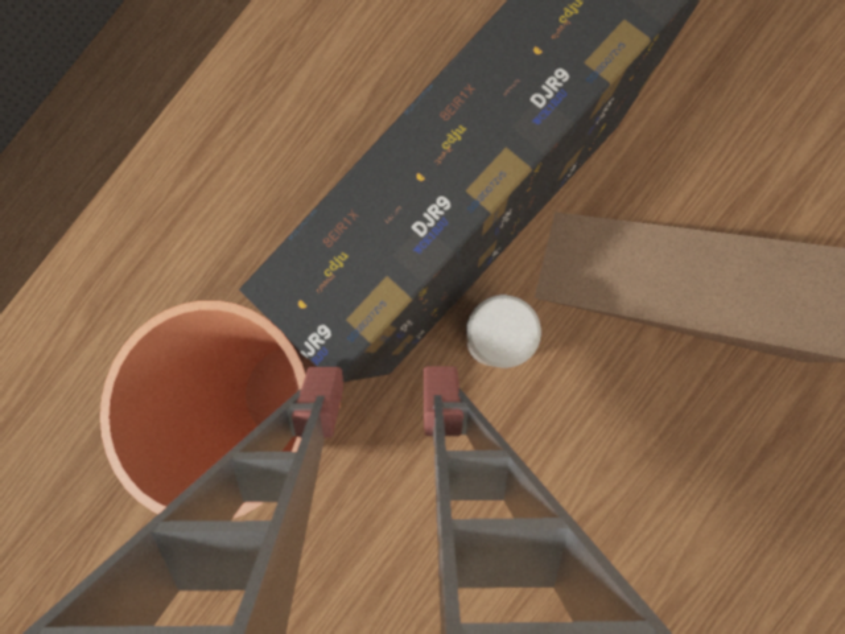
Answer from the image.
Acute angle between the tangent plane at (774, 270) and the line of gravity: 75 degrees
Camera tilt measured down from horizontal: 82 degrees
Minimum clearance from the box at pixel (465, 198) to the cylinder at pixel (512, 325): 0.5 inches
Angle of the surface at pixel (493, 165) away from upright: 90 degrees
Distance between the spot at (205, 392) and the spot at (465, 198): 5.7 inches
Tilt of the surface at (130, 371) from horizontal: 82 degrees
